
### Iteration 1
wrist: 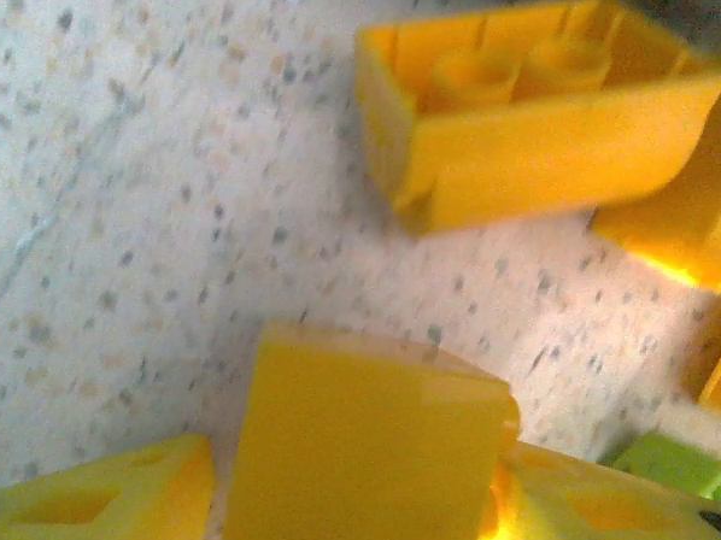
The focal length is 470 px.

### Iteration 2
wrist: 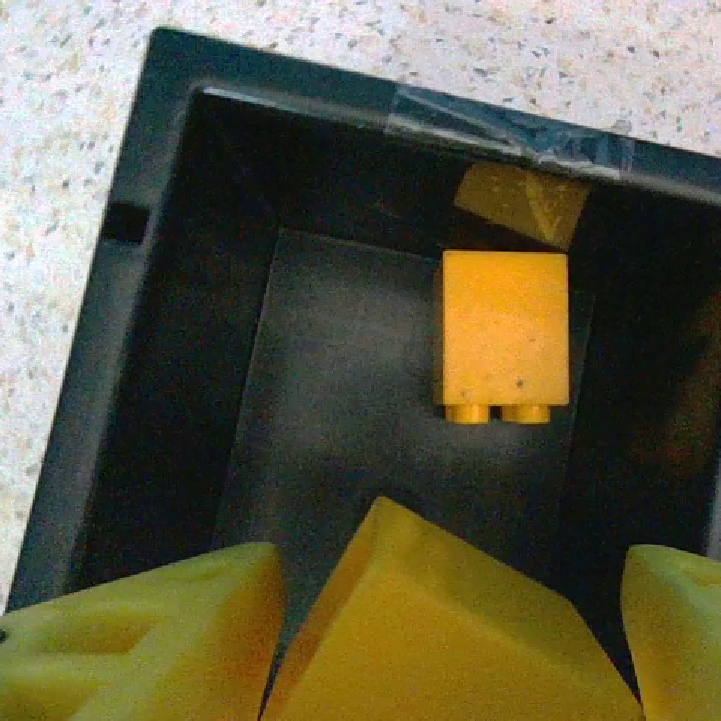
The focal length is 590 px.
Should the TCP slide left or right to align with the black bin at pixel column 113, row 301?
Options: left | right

left

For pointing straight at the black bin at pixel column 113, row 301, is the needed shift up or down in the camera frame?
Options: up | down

up

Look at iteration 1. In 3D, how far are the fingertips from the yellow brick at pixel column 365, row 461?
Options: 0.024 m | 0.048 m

0.024 m

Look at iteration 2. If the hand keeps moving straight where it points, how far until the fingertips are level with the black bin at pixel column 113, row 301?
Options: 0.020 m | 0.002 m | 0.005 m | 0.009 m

0.020 m

